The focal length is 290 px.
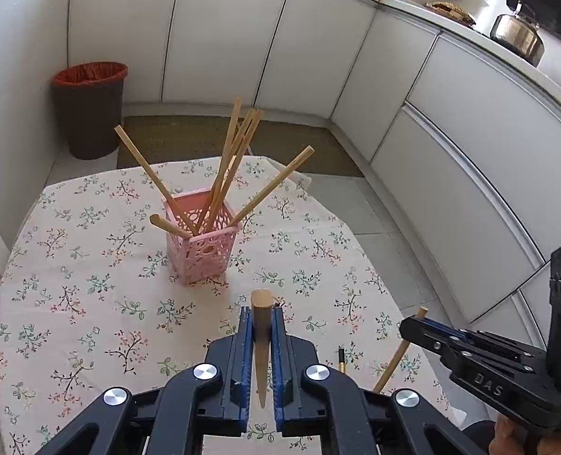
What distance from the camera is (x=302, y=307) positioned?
0.40 meters

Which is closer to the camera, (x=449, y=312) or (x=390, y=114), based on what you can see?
(x=449, y=312)

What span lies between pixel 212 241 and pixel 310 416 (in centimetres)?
28.1

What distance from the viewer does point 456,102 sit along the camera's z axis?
719mm

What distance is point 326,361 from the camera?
352 millimetres

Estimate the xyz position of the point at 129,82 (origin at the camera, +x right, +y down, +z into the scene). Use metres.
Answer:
(-0.578, -0.583, 0.914)

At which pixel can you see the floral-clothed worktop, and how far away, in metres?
(86, 315), 0.290 metres

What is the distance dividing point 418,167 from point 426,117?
0.18 metres

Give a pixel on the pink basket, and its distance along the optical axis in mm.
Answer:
(202, 249), 331 mm

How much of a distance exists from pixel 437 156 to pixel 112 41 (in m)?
1.20

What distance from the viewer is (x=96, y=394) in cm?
23.2

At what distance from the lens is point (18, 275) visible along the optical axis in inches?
11.04

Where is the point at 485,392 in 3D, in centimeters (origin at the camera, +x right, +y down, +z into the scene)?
(11.2, 8.5, 10.5)

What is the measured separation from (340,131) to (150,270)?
1.21 meters

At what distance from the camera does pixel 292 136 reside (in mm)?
1274

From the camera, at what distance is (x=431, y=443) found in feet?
0.17

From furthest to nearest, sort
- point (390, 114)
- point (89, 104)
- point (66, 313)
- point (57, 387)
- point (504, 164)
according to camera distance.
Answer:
point (390, 114)
point (89, 104)
point (504, 164)
point (66, 313)
point (57, 387)

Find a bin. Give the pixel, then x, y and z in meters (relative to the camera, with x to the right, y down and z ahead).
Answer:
[90,110], at (-0.575, -0.374, 0.697)

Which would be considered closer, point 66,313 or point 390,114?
point 66,313

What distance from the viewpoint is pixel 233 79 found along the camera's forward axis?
1.07 meters
